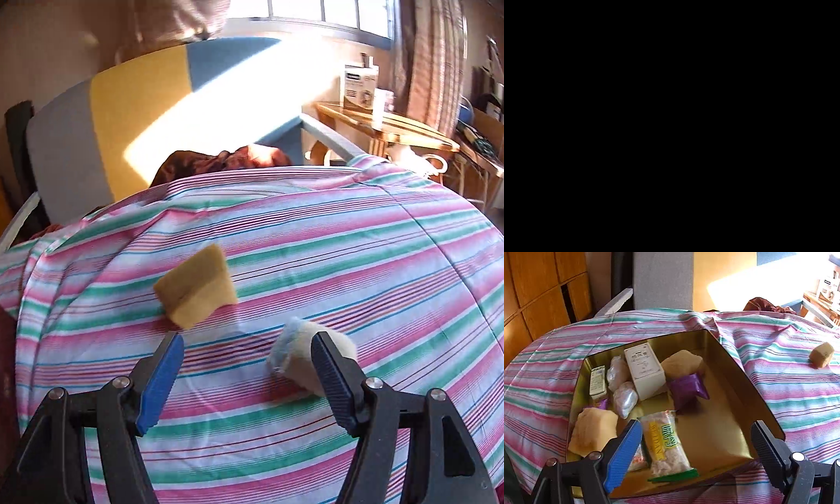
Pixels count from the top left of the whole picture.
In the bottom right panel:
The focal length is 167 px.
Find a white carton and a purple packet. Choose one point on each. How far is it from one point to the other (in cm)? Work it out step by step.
White carton: pixel (644, 369), depth: about 26.3 cm
Purple packet: pixel (687, 388), depth: about 26.0 cm
Offset across the image: about 7.8 cm
Depth offset = 26.3 - 26.0 = 0.3 cm
Distance = sqrt(offset across the image^2 + depth offset^2) = sqrt(7.8^2 + 0.3^2) = 7.8 cm
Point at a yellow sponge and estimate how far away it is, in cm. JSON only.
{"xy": [821, 354], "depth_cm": 34.4}
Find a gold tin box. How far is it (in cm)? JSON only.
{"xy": [732, 370], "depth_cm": 28.9}
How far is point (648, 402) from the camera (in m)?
0.28
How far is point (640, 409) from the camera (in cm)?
26.8
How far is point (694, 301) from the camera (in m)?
0.94
